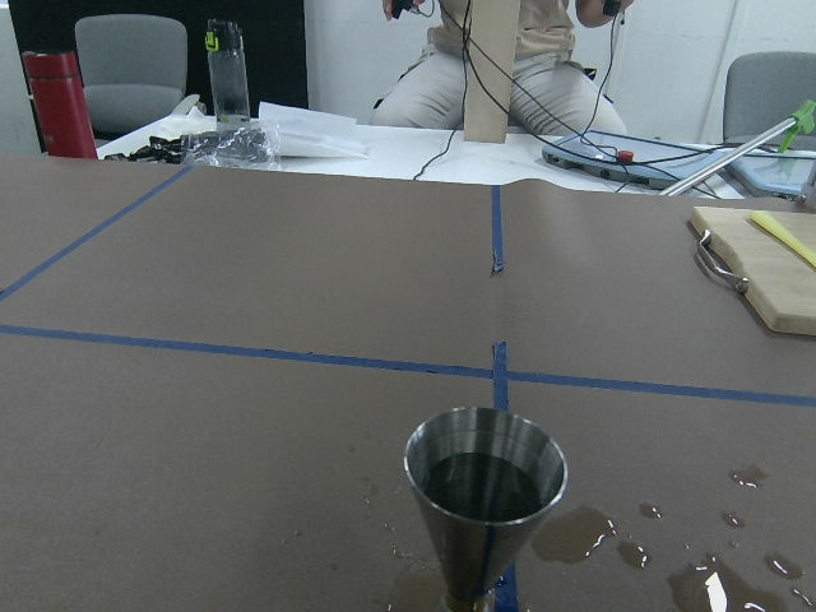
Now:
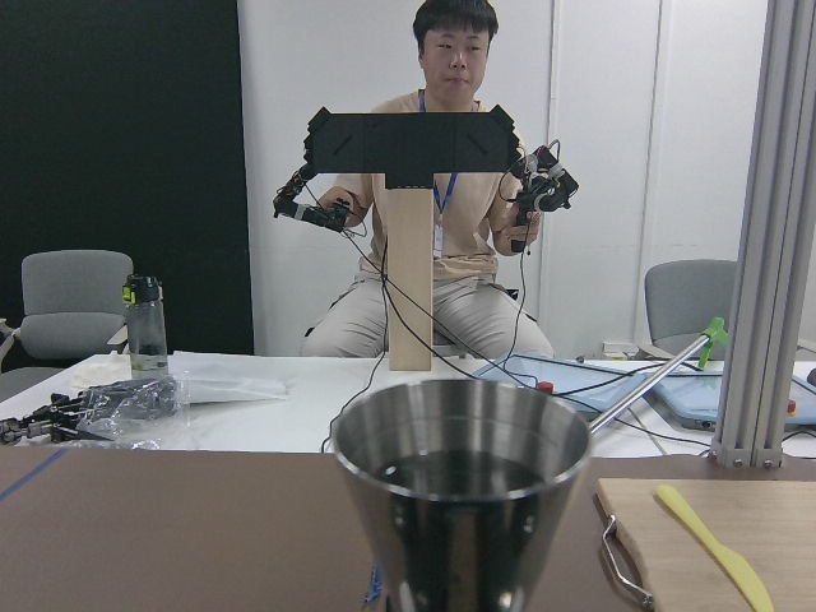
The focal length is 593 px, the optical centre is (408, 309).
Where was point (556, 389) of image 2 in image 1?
[636, 158]
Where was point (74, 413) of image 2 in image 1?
[176, 153]
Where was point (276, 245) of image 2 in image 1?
[330, 18]
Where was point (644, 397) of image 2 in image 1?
[721, 172]
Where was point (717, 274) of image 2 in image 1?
[807, 68]
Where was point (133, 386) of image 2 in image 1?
[225, 133]
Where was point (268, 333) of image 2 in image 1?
hidden
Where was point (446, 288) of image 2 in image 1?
[521, 64]
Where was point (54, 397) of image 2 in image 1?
[152, 139]
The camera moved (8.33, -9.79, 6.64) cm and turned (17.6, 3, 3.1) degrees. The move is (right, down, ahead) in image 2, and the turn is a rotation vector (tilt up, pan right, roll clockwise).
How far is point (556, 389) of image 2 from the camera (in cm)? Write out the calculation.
Match in image 1: (636, 158)
Lens distortion: small
Without the rotation = (636, 158) rotated by (-17.6, -3, -3.1) degrees = (591, 334)
Parallax in y = 334 − 389 = -55 px
Pixels from centre = 334 − 309 = 25 px
Depth = (focal length × move down − pixels from centre × move ahead) / parallax = (593 × (-9.79) − 25 × 6.64) / (-55) = (-5805.47 − 166) / (-55) = -5971.47 / (-55) = 108.6 cm
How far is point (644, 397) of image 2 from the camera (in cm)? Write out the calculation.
Match in image 1: (721, 172)
Lens distortion: small
Without the rotation = (721, 172) rotated by (-17.6, -3, -3.1) degrees = (672, 343)
Parallax in y = 343 − 397 = -54 px
Pixels from centre = 343 − 309 = 34 px
Depth = (focal length × move down − pixels from centre × move ahead) / parallax = (593 × (-9.79) − 34 × 6.64) / (-54) = (-5805.47 − 225.76) / (-54) = -6031.23 / (-54) = 111.7 cm
